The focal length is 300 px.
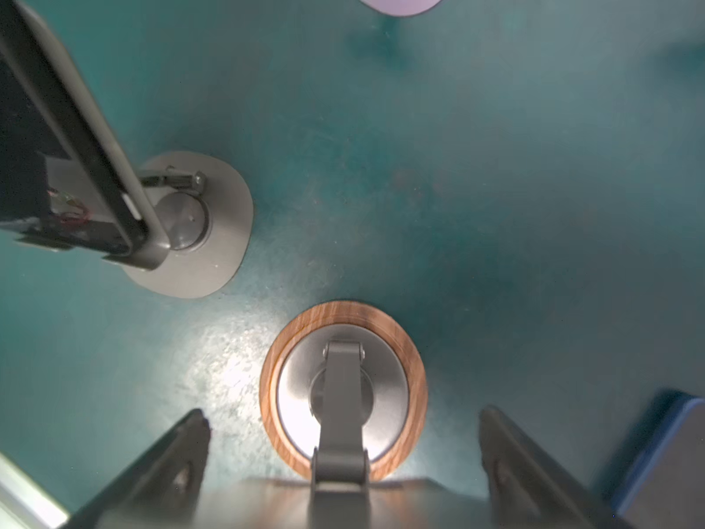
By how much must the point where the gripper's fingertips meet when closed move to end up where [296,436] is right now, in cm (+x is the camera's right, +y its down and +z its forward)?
(-2.5, 3.8, 6.7)

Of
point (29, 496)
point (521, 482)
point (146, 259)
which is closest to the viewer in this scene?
point (521, 482)

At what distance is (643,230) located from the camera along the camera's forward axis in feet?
0.631

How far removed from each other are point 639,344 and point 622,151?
0.357ft

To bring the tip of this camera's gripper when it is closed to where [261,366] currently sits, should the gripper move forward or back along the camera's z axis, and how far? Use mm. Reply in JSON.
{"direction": "forward", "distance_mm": 76}

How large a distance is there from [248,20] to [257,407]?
229mm

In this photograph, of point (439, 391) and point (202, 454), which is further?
point (439, 391)

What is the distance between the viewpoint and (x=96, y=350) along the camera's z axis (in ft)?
0.544

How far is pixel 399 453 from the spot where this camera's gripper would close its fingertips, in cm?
8.8

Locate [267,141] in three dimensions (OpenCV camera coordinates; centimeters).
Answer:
(-5.4, -7.2, 18.3)

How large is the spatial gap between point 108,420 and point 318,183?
0.180 m

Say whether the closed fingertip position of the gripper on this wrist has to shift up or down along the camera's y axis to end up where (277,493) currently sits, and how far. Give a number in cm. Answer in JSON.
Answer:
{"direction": "down", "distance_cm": 7.1}

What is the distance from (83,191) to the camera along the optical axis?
87mm

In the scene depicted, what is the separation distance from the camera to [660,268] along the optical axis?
19.1 cm

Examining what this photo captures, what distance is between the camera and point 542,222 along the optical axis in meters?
0.189

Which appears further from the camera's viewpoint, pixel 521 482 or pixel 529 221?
pixel 529 221

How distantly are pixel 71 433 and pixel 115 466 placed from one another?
0.032 m

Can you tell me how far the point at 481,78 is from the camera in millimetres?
195

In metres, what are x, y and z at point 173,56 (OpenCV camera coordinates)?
(-0.117, -0.127, 0.184)

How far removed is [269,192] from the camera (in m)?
0.180

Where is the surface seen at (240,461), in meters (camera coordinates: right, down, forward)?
(-0.065, 0.105, 0.166)

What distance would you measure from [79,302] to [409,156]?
0.219m

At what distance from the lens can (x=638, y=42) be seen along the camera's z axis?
0.203 metres

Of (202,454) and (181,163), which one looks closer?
(202,454)

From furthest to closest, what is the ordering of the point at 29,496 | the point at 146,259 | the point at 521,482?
the point at 29,496 → the point at 146,259 → the point at 521,482

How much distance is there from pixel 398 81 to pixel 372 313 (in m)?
0.138

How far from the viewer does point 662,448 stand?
0.594ft
